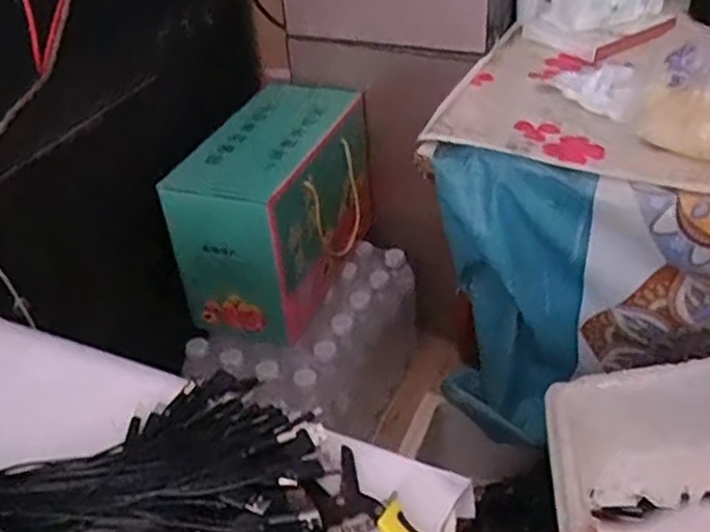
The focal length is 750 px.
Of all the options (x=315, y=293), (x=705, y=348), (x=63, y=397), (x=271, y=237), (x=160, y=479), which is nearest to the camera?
(x=160, y=479)

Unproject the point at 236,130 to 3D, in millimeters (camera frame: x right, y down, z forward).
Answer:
(-166, -189, 1046)

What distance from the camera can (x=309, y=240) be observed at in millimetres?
1034

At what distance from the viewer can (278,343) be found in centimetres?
104.3

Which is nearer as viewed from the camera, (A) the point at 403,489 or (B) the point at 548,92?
(A) the point at 403,489

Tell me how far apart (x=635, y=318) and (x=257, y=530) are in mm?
543

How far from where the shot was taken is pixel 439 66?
1.04 metres

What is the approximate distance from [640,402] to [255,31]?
0.78 m

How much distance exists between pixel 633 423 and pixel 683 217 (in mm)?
214

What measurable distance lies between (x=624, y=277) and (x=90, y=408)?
21.67 inches

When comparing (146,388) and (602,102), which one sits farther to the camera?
(602,102)

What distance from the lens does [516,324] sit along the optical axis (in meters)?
0.87

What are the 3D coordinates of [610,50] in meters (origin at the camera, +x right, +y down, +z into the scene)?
(0.328, -0.277, 0.958)

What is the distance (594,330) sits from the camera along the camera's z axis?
88.3 centimetres

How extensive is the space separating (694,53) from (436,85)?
0.39 meters

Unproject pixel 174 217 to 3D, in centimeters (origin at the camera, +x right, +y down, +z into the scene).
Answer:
(-23.0, -6.1, 95.2)

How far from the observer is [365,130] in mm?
1158

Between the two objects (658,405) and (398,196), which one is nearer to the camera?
(658,405)

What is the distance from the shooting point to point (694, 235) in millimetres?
724

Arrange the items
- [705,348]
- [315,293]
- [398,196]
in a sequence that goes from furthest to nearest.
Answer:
1. [398,196]
2. [315,293]
3. [705,348]

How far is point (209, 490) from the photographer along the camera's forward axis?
467 millimetres

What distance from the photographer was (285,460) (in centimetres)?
48.1

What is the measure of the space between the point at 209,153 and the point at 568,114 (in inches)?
18.31
